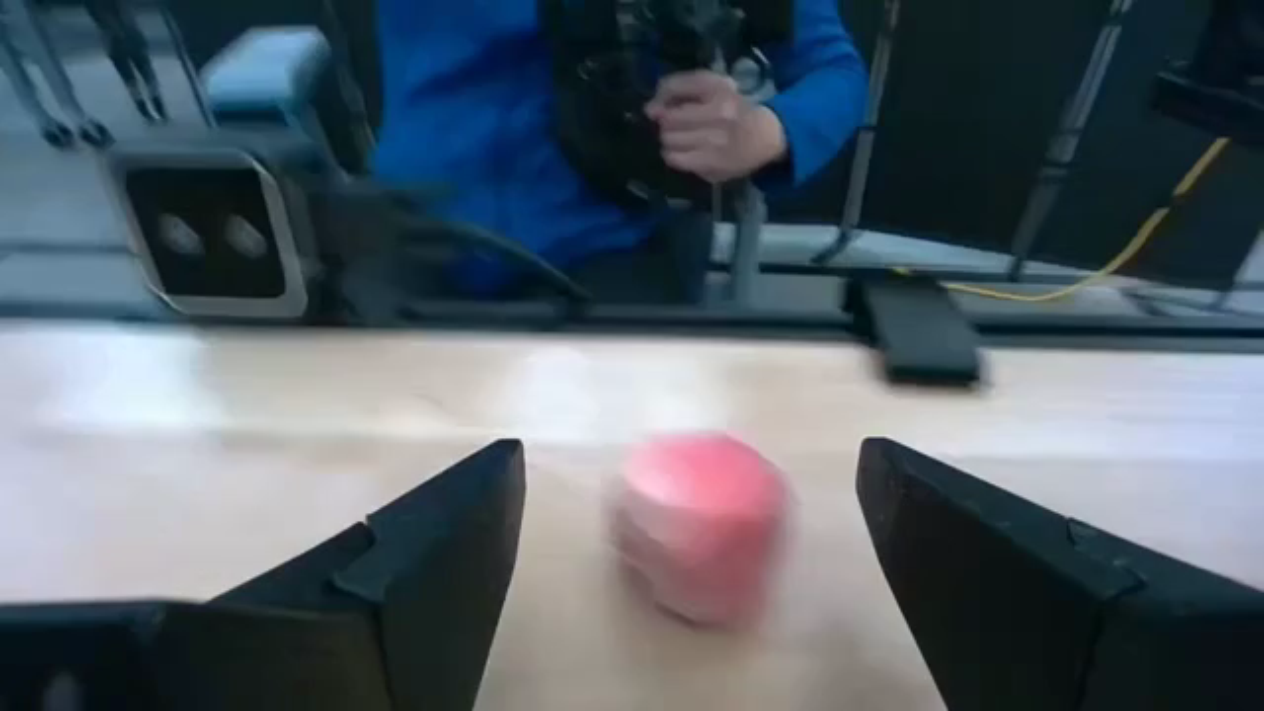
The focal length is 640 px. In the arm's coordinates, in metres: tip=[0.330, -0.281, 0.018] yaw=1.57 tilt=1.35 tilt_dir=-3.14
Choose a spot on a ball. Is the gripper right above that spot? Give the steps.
Ball: at (696, 524)
Spot straight below the gripper: (696, 472)
Offset right in the image ≈ -0.001 m
Offset up in the image ≈ -0.013 m
Image right, in the arm's axes = (cos(yaw), sin(yaw)) = (cos(1.57), sin(1.57)) = (0.001, 1.000)
Image up, in the arm's axes = (-sin(yaw), cos(yaw)) = (-1.000, 0.001)
Move = offset right × image right + offset up × image up = -0.001 × (0.001, 1.000) + (-0.013) × (-1.000, 0.001) = (0.013, -0.001) m
Target = tip + move = (0.330, -0.281) + (0.013, -0.001) = (0.343, -0.282) m
Distance to move = √(0.013² + (-0.001)²) = 0.013 m
Lined up (within 0.02 m)? 0.013 < 0.02, so yes
